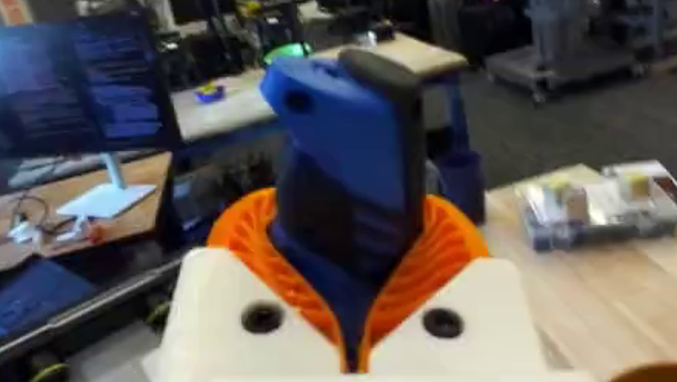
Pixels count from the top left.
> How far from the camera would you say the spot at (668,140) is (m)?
2.887 m
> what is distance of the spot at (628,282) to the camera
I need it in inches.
27.4 in
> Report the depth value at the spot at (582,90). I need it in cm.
384.1 cm
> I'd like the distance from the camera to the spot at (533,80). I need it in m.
3.880 m
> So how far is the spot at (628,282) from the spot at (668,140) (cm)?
259.6 cm
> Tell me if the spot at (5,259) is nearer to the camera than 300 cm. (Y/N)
Y
